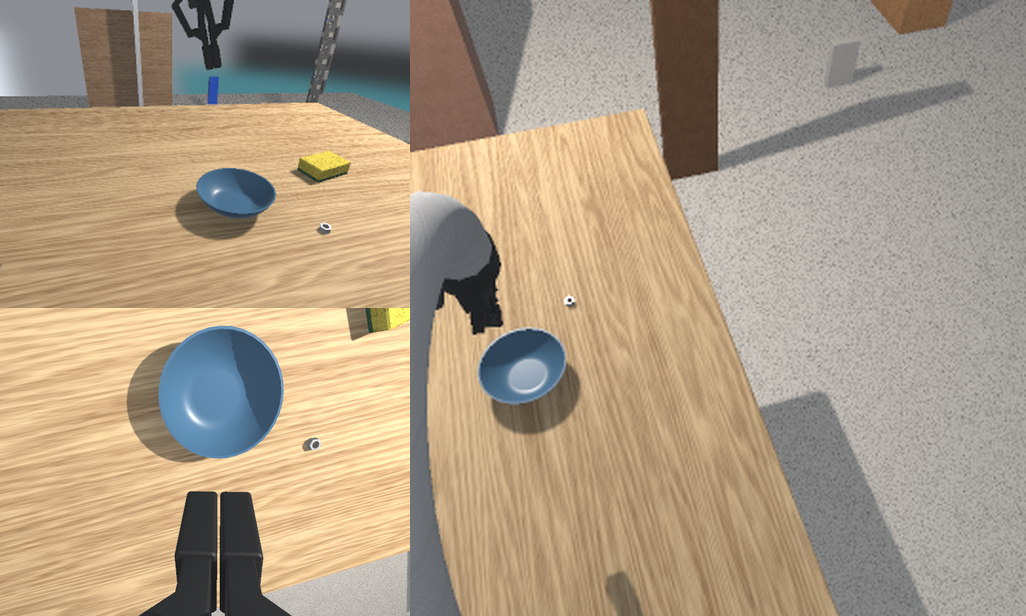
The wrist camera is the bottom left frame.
[request] I'd like the distance from the camera to the nut @ (316, 444). [cm]
[reply] 37.0 cm.
[request] I'd like the distance from the camera to the bowl @ (221, 392). [cm]
[reply] 32.0 cm.
[request] I'd like the distance from the camera to the point at (392, 412). [cm]
[reply] 38.0 cm.
